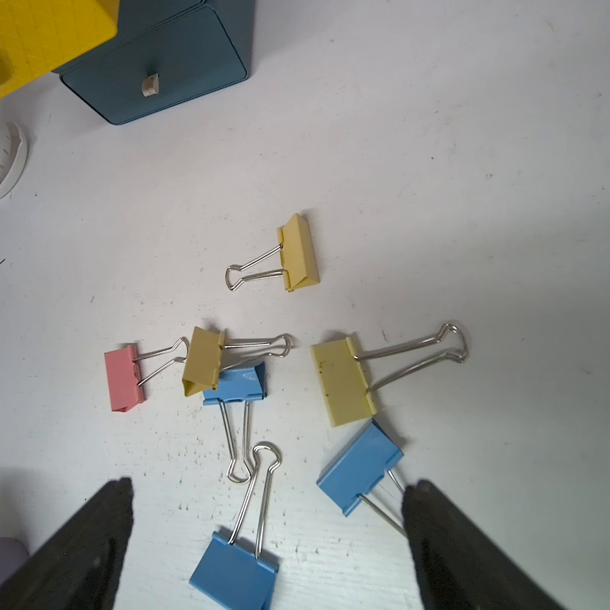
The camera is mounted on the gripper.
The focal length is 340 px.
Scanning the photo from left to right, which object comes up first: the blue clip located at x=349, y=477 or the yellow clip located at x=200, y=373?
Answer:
The yellow clip
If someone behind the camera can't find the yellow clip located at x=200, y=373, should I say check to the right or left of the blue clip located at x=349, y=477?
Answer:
Left
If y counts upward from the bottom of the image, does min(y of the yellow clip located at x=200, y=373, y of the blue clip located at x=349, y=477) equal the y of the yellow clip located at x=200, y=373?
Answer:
No
